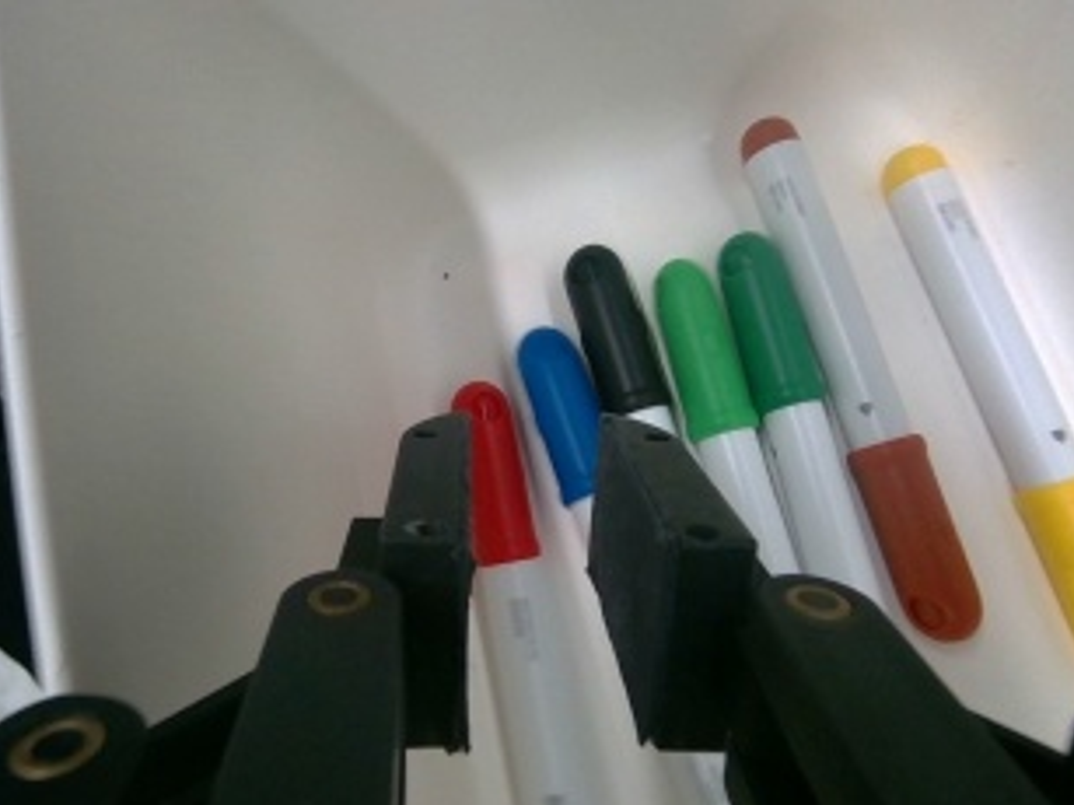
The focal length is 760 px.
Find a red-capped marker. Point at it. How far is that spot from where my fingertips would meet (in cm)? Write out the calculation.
Where the fingertips would meet: pixel (518, 464), depth ~ 11.2 cm
Red-capped marker: pixel (498, 474), depth ~ 18.8 cm
Forward = object depth - fingertip depth = 18.8 - 11.2 = 7.6 cm
Right of the fingertips ~ 0.1 cm
Down from the fingertips ~ 0.7 cm
Distance = sqrt(forward**2 + right**2 + down**2) = sqrt(7.6**2 + 0.1**2 + 0.7**2) = 7.6 cm
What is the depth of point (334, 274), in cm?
15.8
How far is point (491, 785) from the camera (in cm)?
17.3
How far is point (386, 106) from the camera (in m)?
0.173
